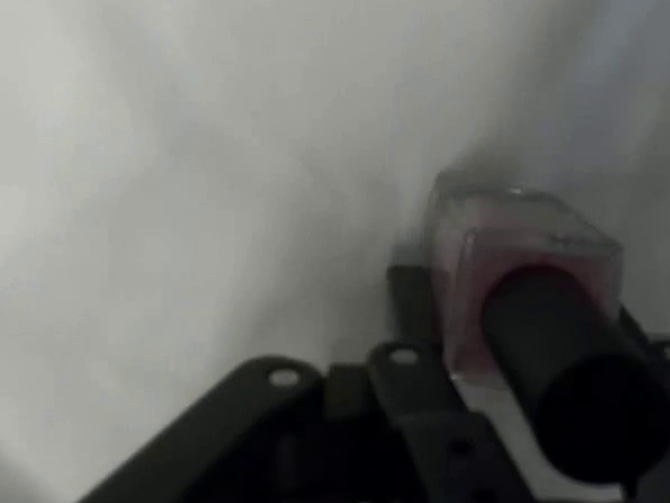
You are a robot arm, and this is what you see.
Distance of the mauve-pink nail polish bottle near (510, 245) from the lens?
Its depth is about 14.8 cm.

What distance is point (201, 468) from the camera at?
It's roughly 10.1 cm from the lens.

Tell me how far it is between point (663, 72) and the mauve-pink nail polish bottle near (510, 245).
Roughly 6.2 cm in a straight line.

Camera distance of point (221, 348)?
It's roughly 19.8 cm from the lens.

